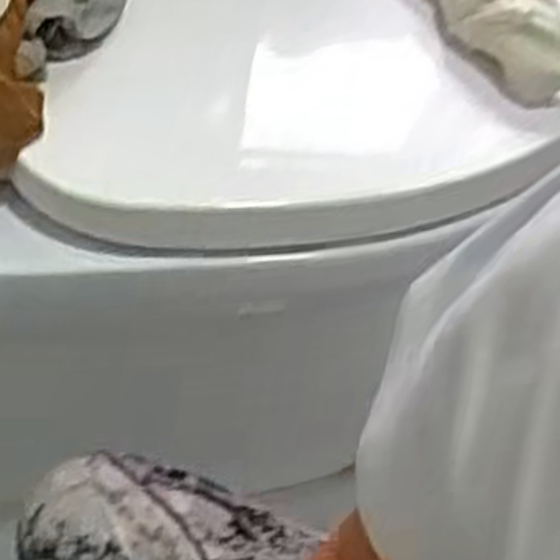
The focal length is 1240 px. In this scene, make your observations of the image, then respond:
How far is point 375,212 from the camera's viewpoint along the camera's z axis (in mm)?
852

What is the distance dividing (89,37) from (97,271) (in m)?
0.17

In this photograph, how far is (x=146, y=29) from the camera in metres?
1.16

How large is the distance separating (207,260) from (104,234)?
0.241 feet

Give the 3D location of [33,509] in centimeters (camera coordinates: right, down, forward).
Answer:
(-14.8, 13.8, 72.9)

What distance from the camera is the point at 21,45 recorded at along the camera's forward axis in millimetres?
839

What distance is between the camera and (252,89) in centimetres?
131.5

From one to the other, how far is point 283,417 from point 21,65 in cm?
43.4

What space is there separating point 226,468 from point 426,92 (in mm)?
476

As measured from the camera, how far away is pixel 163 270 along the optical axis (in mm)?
860

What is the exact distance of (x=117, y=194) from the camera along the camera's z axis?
1.30 metres

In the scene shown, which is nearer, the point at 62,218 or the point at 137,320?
the point at 62,218

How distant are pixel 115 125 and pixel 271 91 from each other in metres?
0.19

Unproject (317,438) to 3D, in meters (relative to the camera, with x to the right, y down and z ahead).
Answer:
(0.035, 0.151, 1.179)

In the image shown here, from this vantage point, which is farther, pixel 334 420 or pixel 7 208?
pixel 334 420

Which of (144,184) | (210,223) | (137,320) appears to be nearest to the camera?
(210,223)

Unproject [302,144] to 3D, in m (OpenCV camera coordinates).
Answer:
(0.024, -0.147, 1.368)

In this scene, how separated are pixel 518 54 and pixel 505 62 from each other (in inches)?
0.41

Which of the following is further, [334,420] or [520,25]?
[334,420]

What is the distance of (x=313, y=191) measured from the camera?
1.39 meters

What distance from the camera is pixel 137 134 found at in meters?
1.26

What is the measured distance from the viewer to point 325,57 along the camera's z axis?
4.335 feet

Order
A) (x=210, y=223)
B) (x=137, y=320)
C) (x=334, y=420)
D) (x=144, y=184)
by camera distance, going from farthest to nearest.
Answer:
(x=144, y=184), (x=334, y=420), (x=137, y=320), (x=210, y=223)
